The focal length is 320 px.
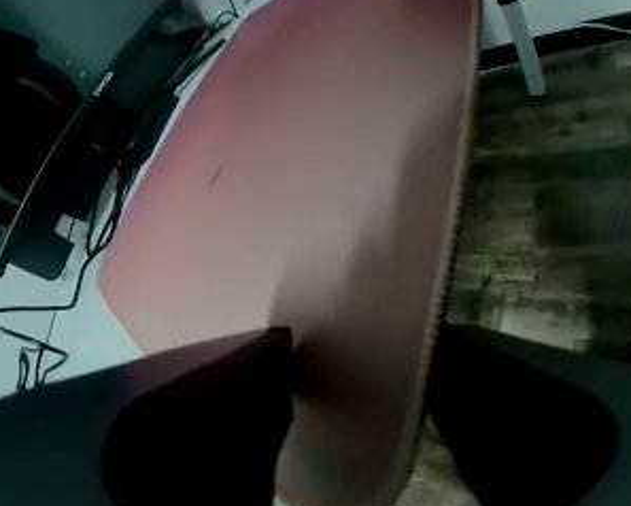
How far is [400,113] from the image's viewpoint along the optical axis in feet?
0.388

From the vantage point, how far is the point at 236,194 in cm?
16.9

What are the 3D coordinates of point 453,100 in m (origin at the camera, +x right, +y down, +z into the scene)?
(0.053, -0.057, 0.105)

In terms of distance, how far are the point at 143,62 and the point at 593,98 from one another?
1.183m

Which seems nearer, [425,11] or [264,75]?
[425,11]

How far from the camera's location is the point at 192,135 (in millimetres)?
296

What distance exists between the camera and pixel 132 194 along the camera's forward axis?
1.345ft

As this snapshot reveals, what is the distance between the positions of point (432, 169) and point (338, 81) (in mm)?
75

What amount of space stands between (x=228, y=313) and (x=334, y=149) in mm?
88

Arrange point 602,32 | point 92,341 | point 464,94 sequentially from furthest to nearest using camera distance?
point 602,32
point 92,341
point 464,94

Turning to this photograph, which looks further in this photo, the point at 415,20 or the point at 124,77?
the point at 124,77

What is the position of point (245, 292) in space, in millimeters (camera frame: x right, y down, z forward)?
(-31, 18, 146)

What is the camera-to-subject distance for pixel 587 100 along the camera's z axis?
68.0cm

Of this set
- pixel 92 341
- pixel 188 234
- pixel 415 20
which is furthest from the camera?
pixel 92 341

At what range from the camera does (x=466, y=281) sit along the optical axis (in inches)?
33.62

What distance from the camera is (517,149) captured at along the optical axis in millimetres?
827

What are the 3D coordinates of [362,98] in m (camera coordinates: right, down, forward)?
(0.020, -0.070, 0.132)

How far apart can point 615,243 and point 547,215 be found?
0.630ft

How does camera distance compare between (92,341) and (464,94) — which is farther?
(92,341)

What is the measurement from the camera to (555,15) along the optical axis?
659 millimetres

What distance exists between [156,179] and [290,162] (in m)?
0.244

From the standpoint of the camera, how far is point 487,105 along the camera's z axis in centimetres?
93.6

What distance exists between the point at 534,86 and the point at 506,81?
142 mm
